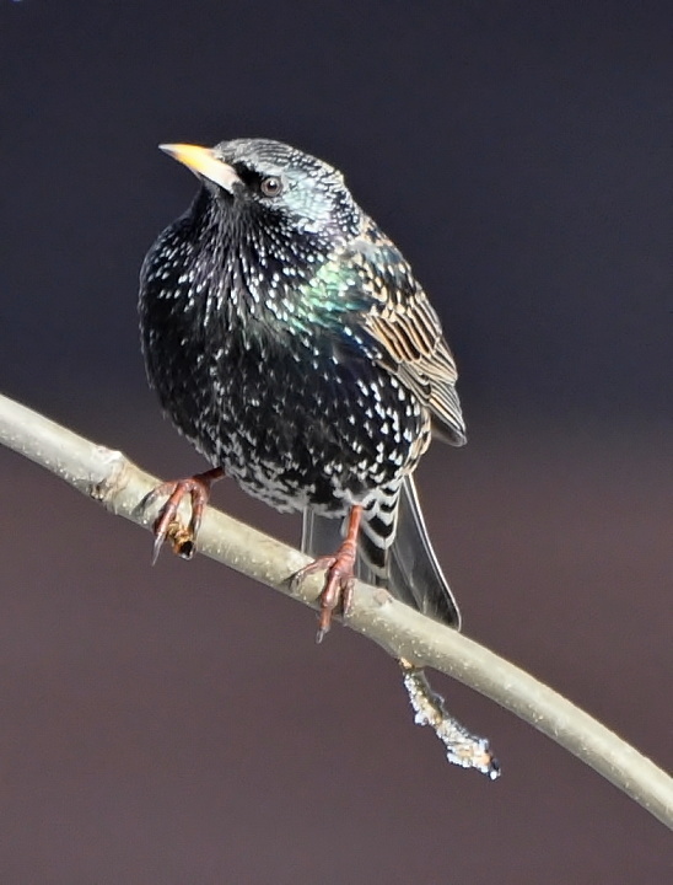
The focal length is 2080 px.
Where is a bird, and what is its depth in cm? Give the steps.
Position in the image: (301, 366)
Opposite edges: (216, 145), (448, 625)
Size in pixels = √((448 − 216)² + (625 − 145)²) = 533 px
True size ≈ 16.0 cm
Depth = focal length × true size / size in pixels = 2080 × 16.0 / 533 = 62.4 cm
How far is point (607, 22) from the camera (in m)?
0.700
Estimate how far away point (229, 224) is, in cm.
59.8
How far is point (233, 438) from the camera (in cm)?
63.0
